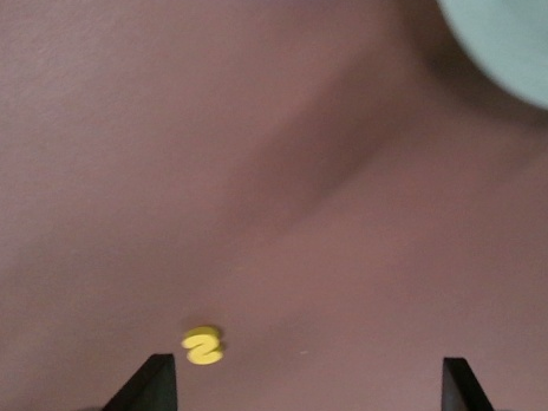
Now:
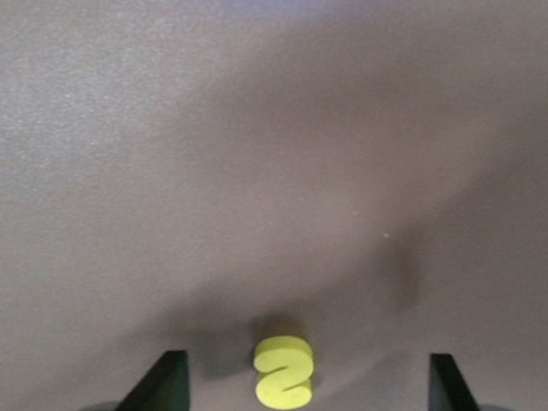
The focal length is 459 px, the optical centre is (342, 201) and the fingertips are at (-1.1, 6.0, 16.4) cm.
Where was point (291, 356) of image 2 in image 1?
[206, 337]
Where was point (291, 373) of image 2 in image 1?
[206, 346]
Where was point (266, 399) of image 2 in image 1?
[195, 361]
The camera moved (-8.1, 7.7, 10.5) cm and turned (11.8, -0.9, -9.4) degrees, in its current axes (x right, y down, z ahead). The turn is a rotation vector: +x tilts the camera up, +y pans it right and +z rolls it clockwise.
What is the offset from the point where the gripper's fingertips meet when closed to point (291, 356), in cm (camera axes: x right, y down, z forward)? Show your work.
Match in image 1: (206, 337)
Lens distortion: small
Without the rotation = (206, 337) rotated by (-11.8, 0.9, 9.4) degrees = (173, 420)
Parallax in x = 173 - 291 = -118 px
Pixels from centre = 173 - 342 = -169 px
Depth = (focal length × move right - pixels from centre × move ahead) / parallax = (459 × (-8.1) - (-169) × 10.5) / (-118) = (-3717.9 - (-1774.5)) / (-118) = -1943.4 / (-118) = 16.5 cm
Right of the camera = (x - centre x) × depth / focal length = (291 - 342) × 16.5 / 459 = -1.8 cm
Down from the camera = (y - centre y) × depth / focal length = (356 - 201) × 16.5 / 459 = 5.6 cm
Offset = (right, down, depth) - fingertips = (-1.8, 5.6, 16.5) - (-1.1, 6.0, 16.4) = (-0.7, -0.4, 0.1) cm
Would the fingertips close on that exact spot? yes
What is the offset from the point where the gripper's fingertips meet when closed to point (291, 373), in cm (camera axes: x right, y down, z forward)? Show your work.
Match in image 1: (206, 346)
Lens distortion: small
Without the rotation = (206, 346) rotated by (-11.8, 0.9, 9.4) degrees = (171, 431)
Parallax in x = 171 - 291 = -120 px
Pixels from centre = 171 - 342 = -171 px
Depth = (focal length × move right - pixels from centre × move ahead) / parallax = (459 × (-8.1) - (-171) × 10.5) / (-120) = (-3717.9 - (-1795.5)) / (-120) = -1922.4 / (-120) = 16.0 cm
Right of the camera = (x - centre x) × depth / focal length = (291 - 342) × 16.0 / 459 = -1.8 cm
Down from the camera = (y - centre y) × depth / focal length = (373 - 201) × 16.0 / 459 = 6.0 cm
Offset = (right, down, depth) - fingertips = (-1.8, 6.0, 16.0) - (-1.1, 6.0, 16.4) = (-0.7, 0.0, -0.4) cm
Would the fingertips close on that exact spot? yes
